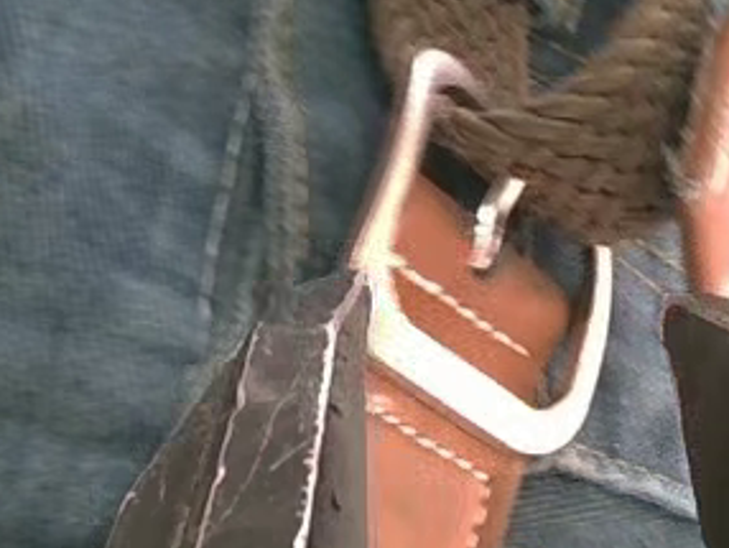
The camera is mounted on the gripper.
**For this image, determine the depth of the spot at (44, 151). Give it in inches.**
4.1 inches

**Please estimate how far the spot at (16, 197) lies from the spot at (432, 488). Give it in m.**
0.055 metres

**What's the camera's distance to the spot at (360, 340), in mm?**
92 millimetres

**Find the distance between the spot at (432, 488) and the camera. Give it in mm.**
118 millimetres

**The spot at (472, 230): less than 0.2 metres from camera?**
Yes

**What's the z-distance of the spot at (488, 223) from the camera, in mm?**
128 millimetres

